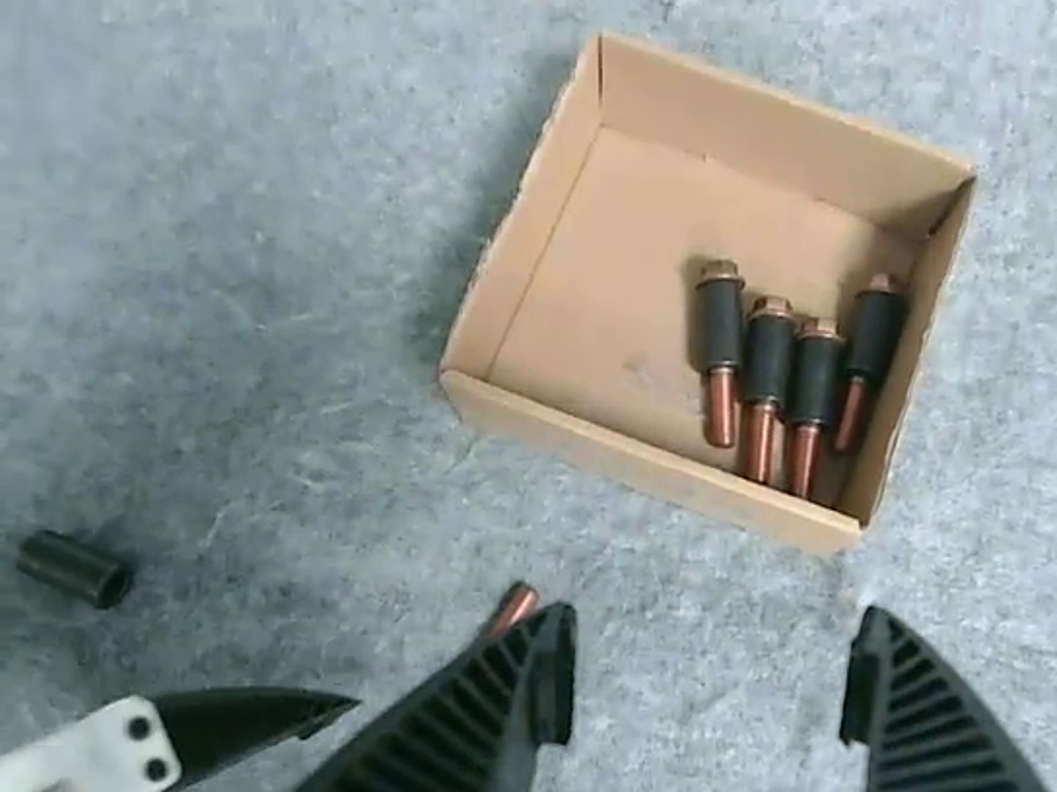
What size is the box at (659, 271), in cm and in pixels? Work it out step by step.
Physical span ≈ 15.8 cm
Edge pixels: (508, 216), (918, 367)
Span in pixels = √((918 − 508)² + (367 − 216)²) = 437 px
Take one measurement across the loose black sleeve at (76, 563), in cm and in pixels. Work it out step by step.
Physical span ≈ 1.9 cm
Edge pixels: (65, 593), (85, 542)
Span in pixels = √((85 − 65)² + (593 − 542)²) = 55 px
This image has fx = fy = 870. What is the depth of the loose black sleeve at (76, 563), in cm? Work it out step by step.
Distance from the camera = focal length × physical span / span in pixels = 870 × 1.9 / 55 = 30.1 cm
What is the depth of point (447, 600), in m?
0.327
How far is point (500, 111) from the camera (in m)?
0.383
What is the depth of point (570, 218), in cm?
37.0
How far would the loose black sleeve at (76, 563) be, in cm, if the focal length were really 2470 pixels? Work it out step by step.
Distance from the camera = focal length × physical span / span in pixels = 2470 × 1.9 / 55 = 85.3 cm
